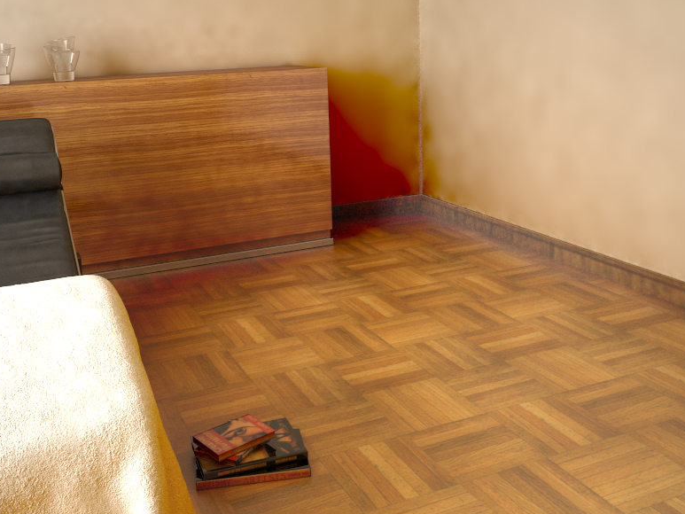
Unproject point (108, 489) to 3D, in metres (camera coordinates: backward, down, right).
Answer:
(-1.50, 0.43, -0.43)

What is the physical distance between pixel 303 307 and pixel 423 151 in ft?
5.78

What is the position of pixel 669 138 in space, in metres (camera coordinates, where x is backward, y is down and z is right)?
(-2.97, -0.45, 1.23)

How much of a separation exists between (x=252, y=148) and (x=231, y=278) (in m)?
0.63

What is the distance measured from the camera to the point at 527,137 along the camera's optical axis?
3.70 metres

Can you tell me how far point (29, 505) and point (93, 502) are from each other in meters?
0.11

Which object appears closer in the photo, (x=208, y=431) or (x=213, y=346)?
(x=208, y=431)

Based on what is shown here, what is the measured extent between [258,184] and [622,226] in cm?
164

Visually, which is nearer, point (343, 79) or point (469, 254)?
point (469, 254)

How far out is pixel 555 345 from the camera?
274 centimetres

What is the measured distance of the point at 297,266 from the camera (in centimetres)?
367

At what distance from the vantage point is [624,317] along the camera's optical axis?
2.96 metres

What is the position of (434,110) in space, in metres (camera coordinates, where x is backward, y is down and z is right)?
(-4.39, -0.83, 0.52)

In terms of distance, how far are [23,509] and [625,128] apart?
2604mm

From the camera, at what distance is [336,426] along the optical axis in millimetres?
2235

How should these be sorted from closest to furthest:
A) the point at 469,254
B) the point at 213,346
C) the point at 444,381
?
the point at 444,381, the point at 213,346, the point at 469,254

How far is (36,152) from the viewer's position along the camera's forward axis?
2612mm

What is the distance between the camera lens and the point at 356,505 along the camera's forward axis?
1.89m

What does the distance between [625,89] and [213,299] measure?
1.87m

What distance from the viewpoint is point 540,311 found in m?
3.04

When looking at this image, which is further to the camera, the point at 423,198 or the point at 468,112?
the point at 423,198

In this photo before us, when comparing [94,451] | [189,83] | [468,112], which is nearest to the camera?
[94,451]

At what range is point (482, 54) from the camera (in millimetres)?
3908
